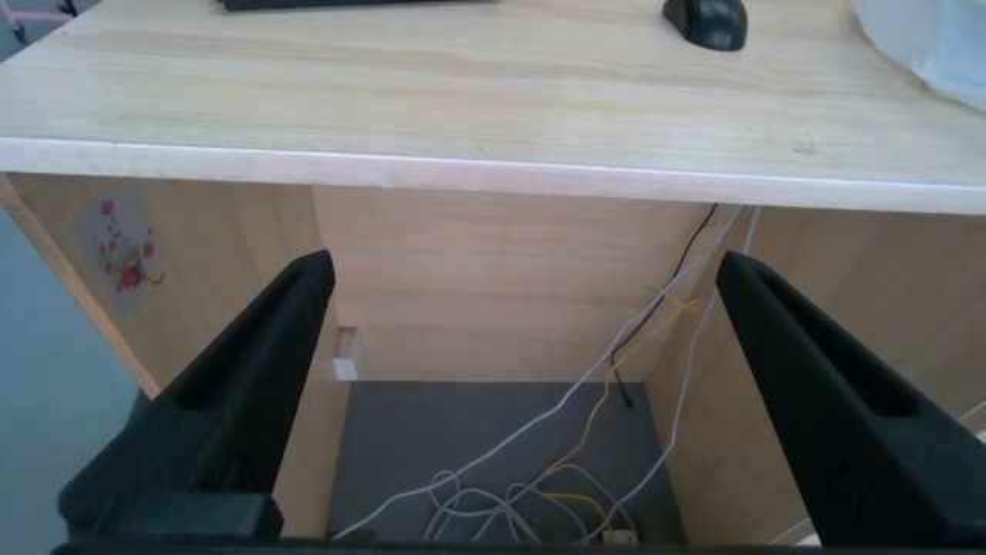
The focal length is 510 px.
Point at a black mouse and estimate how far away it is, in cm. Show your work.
Pixel: (714, 23)
Endpoints: (675, 25), (746, 25)
Size in the image = 746 - 675 = 71 px
Physical size: about 5.3 cm
Depth = focal length * physical size / size in the image = 510 * 5.3 / 71 = 38.1 cm
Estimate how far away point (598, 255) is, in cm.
95.8
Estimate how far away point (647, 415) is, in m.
1.221
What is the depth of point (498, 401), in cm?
121.6
